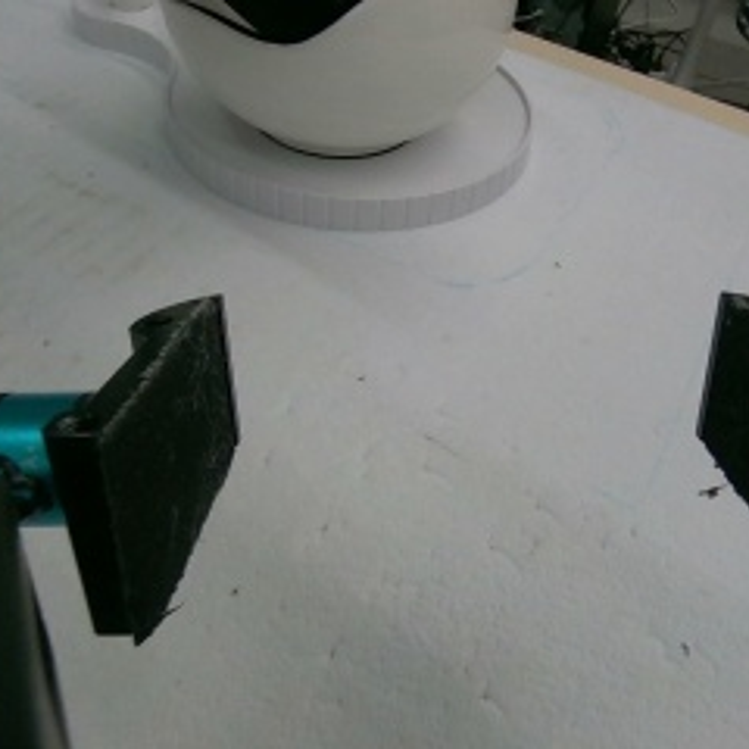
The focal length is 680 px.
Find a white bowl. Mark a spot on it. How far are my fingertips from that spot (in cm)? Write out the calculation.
Where the fingertips would meet: pixel (467, 426), depth: about 11.2 cm
White bowl: pixel (347, 92), depth: about 23.3 cm
Ahead = object depth - fingertip depth = 23.3 - 11.2 = 12.1 cm
Right of the fingertips: about -3.1 cm
Down from the fingertips: about -10.6 cm
Distance = sqrt(ahead^2 + right^2 + down^2) = sqrt(12.1^2 + (-3.1)^2 + (-10.6)^2) = 16.4 cm
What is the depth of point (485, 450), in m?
0.20
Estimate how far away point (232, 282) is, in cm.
24.2
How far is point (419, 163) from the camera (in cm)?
28.1
